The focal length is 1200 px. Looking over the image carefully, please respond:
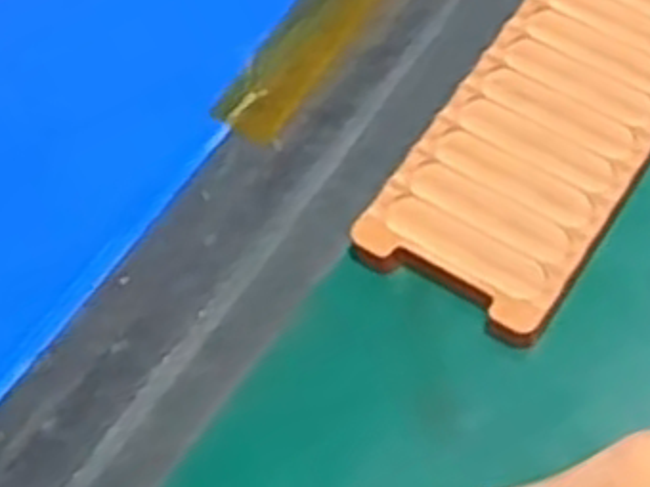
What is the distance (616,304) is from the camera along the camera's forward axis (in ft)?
1.332

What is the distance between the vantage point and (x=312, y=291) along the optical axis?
1.404ft

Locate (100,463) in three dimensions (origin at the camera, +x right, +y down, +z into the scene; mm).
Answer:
(-69, 69, 413)

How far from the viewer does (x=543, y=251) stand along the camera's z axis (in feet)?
1.324

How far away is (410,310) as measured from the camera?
42.1 cm

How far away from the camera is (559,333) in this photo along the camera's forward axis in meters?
0.407

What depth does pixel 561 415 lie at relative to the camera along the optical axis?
399 millimetres

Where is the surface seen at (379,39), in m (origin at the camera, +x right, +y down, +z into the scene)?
(0.021, -0.079, 0.467)

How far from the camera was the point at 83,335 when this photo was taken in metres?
0.434

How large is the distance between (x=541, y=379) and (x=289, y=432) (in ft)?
0.277

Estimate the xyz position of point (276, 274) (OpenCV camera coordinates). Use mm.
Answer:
(-16, 10, 432)

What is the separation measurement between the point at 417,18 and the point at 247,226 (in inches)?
4.18

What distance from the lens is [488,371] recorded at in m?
0.410

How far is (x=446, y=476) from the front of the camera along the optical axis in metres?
0.400
